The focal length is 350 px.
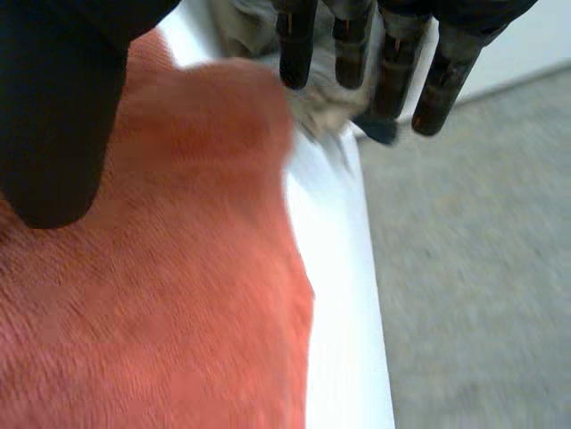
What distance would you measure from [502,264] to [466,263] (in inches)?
2.11

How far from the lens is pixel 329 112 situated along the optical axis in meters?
0.427

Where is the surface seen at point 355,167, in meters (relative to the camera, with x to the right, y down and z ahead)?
(0.159, -0.096, 0.767)

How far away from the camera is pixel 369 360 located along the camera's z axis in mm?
467

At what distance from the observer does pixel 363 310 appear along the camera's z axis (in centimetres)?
50.4

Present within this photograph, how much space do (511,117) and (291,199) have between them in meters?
0.620

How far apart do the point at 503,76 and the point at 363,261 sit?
1.742 ft

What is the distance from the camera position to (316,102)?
1.335 ft

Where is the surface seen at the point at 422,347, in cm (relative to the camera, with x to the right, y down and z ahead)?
(22.2, 21.5, 55.4)

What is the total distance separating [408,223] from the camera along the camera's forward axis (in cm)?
69.2

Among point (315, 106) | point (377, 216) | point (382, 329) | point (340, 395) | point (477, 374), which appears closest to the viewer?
point (340, 395)

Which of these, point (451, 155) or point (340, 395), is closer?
point (340, 395)

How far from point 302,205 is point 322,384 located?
6.79 inches

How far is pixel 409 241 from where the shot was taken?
2.197 ft

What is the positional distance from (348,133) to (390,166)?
122 mm

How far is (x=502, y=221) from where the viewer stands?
0.606m

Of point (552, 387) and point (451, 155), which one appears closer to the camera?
point (552, 387)

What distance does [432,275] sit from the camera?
61.2cm

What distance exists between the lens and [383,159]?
82.1 centimetres

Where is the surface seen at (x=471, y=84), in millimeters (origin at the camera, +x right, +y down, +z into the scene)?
(415, -279, 765)

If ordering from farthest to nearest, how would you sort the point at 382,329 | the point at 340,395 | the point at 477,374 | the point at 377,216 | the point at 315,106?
the point at 377,216 → the point at 382,329 → the point at 477,374 → the point at 315,106 → the point at 340,395

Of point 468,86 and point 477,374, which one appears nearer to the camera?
point 477,374

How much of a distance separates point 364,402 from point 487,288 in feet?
0.982
